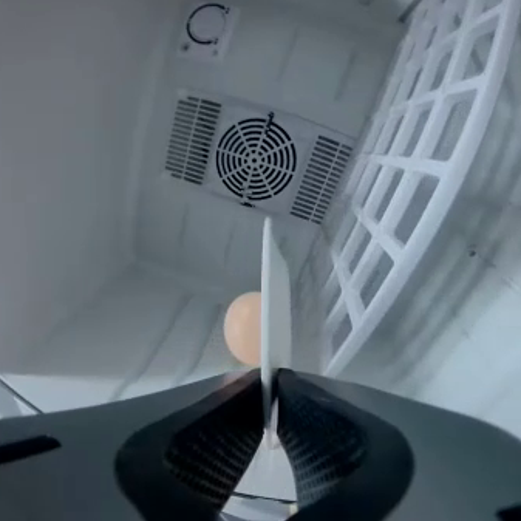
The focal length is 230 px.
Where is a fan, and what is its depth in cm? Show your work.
Location: (254, 153)
Edge pixels: (237, 122), (274, 196)
Size in the image = sqrt((274 - 237)^2 + (196 - 122)^2) = 83 px
Real size: about 8.1 cm
Distance from the camera = focal length * real size / size in the image = 230 * 8.1 / 83 = 22.4 cm
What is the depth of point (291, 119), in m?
0.202
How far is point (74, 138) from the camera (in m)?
0.141
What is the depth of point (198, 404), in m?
0.070
